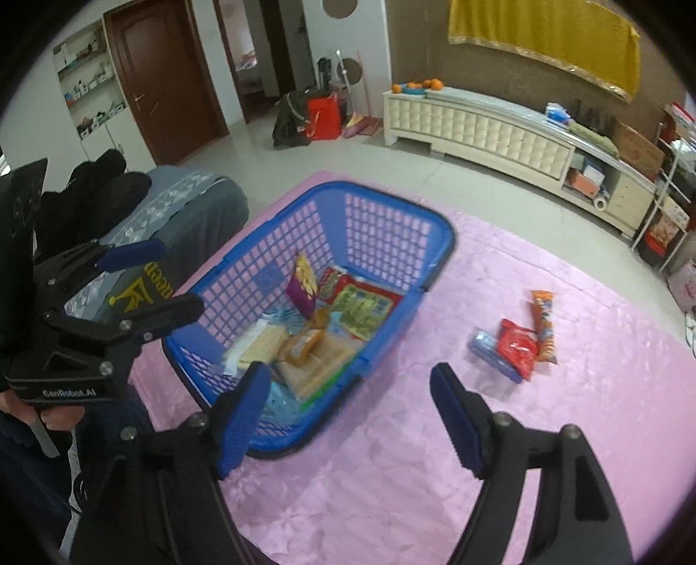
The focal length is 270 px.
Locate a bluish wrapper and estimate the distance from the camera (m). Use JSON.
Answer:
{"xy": [492, 352], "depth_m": 0.263}

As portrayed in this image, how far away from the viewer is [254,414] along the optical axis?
9.2 cm

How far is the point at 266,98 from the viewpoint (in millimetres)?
2804

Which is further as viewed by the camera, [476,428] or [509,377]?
[509,377]

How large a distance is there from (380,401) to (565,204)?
1.546 meters

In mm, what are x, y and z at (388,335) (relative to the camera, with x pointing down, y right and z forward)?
(27, 27, 177)

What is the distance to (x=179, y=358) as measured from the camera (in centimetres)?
18.5

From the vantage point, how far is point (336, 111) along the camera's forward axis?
1.526m

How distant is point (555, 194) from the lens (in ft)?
3.467

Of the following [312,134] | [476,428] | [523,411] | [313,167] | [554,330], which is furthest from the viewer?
[312,134]

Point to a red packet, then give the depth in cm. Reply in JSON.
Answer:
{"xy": [518, 348], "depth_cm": 25.2}

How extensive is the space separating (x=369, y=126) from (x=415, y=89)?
2.011 feet

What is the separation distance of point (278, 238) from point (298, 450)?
0.216 m

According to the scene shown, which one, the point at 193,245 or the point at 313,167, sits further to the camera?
the point at 313,167

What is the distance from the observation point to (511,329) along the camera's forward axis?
0.277m

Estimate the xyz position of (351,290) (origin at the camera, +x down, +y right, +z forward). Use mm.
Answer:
(-7, 3, 333)

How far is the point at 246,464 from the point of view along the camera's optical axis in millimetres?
235

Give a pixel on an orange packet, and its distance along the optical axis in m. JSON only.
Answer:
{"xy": [544, 326], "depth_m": 0.263}

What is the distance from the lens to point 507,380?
0.847 feet

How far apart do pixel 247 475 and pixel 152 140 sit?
2.683 m
